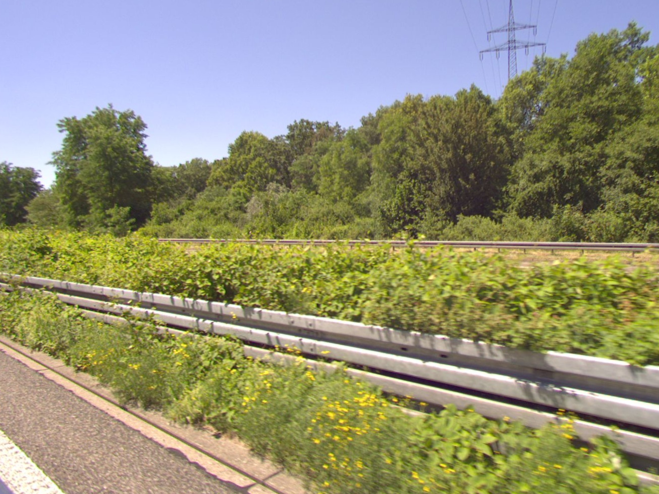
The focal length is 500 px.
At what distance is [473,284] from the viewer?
3.67m

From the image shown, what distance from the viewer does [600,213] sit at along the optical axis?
72.9ft

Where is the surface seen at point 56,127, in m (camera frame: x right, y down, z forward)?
(-37.50, -16.20, 73.06)

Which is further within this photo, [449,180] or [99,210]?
[99,210]

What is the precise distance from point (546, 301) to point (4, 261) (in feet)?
35.1

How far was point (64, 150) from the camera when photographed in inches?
2906

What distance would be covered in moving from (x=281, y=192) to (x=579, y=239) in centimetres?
5450

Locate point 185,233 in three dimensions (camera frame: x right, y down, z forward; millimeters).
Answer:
(-13936, -1321, 50715)

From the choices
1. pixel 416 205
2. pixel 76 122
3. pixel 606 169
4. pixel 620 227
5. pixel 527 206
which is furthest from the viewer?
pixel 76 122

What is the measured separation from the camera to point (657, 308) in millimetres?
2939

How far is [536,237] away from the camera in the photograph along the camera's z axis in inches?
962

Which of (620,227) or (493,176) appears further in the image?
(493,176)

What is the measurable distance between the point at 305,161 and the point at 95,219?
27569mm

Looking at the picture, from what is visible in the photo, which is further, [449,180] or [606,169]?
[449,180]

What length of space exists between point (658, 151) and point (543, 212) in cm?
645

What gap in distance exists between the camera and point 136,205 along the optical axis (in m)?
68.9

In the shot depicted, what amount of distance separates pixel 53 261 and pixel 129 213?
61.0 m

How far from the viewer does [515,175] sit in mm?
28115

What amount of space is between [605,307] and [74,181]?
81418mm

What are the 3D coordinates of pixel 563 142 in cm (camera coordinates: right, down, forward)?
(1366, -589, 2778)

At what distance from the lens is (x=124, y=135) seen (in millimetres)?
77343

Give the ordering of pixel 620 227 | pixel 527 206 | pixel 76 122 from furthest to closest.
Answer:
pixel 76 122, pixel 527 206, pixel 620 227

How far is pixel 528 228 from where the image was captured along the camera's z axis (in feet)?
82.0
